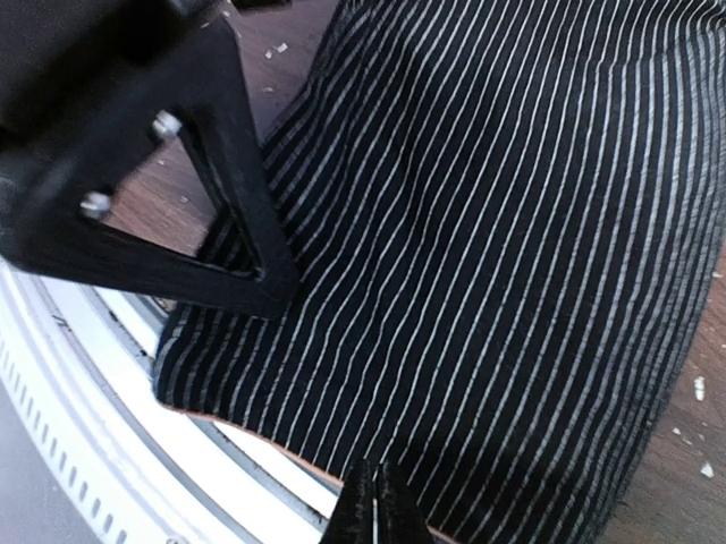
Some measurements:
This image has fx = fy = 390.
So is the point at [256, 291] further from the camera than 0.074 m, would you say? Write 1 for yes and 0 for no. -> 1
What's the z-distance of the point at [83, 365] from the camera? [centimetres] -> Around 15.5 cm.
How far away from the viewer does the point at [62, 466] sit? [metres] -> Around 0.148 m.
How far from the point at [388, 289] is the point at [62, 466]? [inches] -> Around 8.1 in.
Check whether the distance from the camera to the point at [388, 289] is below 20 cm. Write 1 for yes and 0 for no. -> 1
